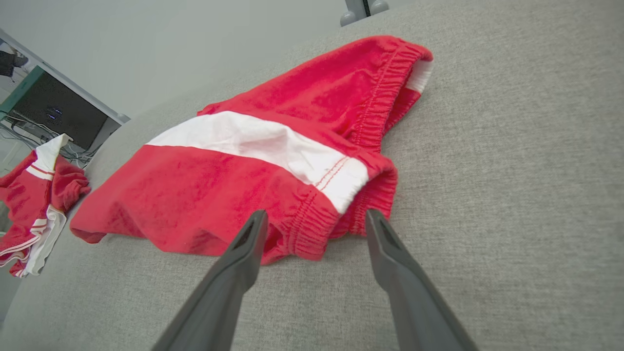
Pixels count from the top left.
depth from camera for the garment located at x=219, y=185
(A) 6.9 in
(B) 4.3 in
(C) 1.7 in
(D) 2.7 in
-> A
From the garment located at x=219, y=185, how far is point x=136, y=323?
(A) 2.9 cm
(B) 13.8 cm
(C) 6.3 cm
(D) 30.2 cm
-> B
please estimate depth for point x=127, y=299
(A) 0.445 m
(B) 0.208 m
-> B
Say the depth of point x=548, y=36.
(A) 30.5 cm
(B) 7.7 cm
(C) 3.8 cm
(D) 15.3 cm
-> D
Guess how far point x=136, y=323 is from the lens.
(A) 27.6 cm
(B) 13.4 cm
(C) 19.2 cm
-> C
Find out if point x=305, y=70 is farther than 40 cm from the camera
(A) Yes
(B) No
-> B
